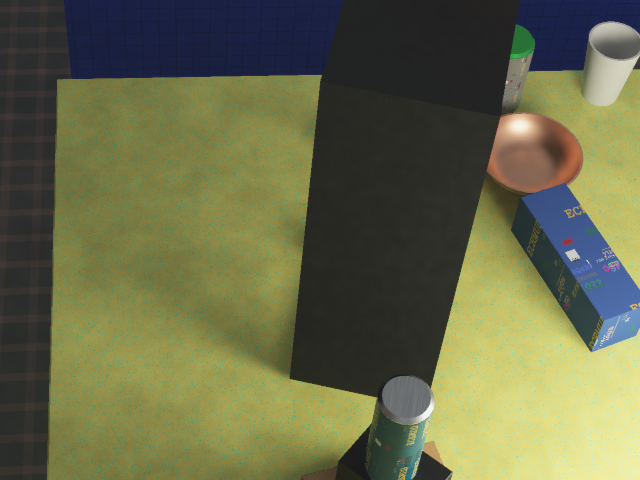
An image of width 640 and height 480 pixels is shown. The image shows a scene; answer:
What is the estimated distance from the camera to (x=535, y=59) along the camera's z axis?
254.1 cm

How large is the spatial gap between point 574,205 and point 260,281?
40.8 centimetres

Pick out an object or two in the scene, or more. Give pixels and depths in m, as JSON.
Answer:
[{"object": "cup", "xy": [608, 61], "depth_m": 1.926}, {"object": "box", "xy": [578, 266], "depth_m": 1.748}]

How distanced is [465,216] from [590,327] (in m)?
0.406

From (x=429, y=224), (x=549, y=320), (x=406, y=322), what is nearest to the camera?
(x=429, y=224)

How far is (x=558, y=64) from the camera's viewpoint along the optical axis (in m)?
2.557

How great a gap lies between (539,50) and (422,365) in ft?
3.457

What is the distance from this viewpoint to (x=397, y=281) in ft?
4.948

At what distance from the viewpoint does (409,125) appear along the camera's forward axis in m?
1.316

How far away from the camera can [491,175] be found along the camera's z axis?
1.868m

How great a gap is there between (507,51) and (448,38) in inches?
2.22

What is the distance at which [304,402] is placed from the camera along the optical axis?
168.6 centimetres

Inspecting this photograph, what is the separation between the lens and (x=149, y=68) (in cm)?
247.1

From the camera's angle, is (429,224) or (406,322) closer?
(429,224)

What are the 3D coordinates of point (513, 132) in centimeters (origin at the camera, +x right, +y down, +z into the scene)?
(26.3, -14.6, 194.6)

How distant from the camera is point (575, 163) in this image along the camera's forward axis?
6.253ft

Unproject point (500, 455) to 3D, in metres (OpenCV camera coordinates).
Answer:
(0.210, 0.251, 1.662)

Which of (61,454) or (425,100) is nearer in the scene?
(425,100)
